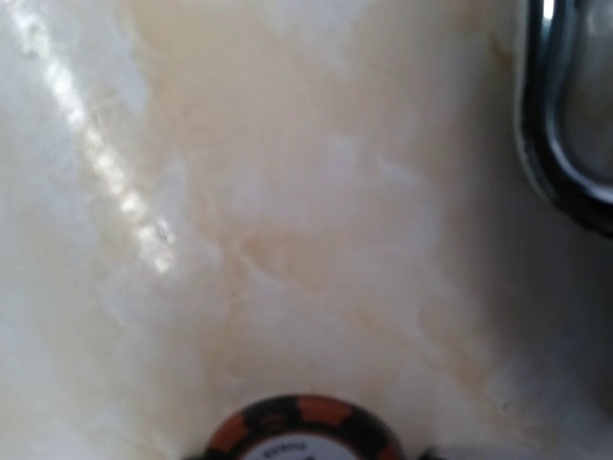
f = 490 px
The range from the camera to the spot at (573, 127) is 7.5 cm.
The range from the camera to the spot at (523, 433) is 9.2 cm.
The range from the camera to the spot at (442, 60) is 7.3 cm.
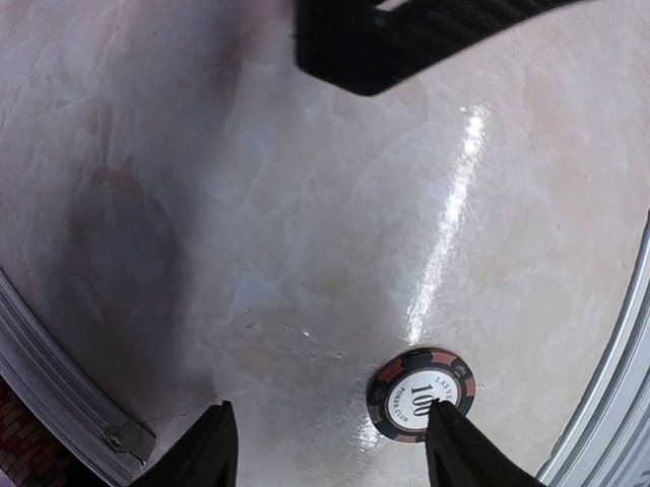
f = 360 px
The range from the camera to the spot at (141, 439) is 11.2 cm.
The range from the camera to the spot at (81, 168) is 10.5 cm.
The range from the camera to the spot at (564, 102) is 10.5 cm.
